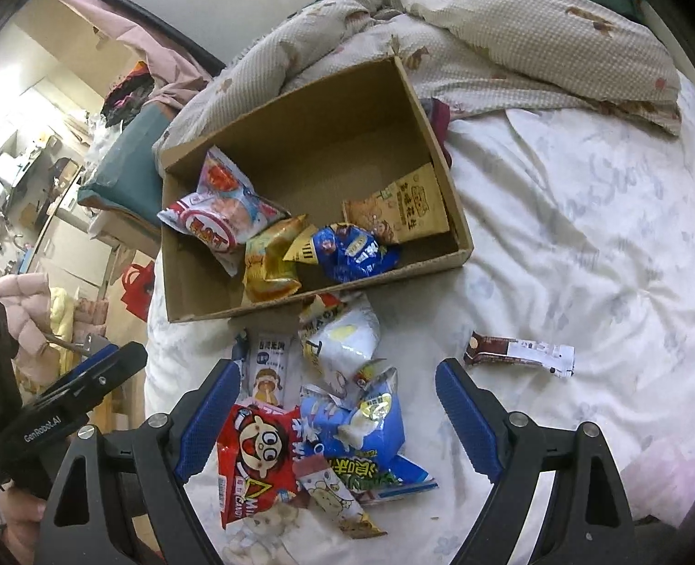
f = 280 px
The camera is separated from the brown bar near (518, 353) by 6.8 in.
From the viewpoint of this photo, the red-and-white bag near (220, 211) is 10.4 in away.
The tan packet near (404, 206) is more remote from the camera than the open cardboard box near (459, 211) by 3.1 in.
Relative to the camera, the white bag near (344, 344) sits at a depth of 7.2 in.
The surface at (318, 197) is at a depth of 12.1 in.
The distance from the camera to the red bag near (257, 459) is 6.6 in.
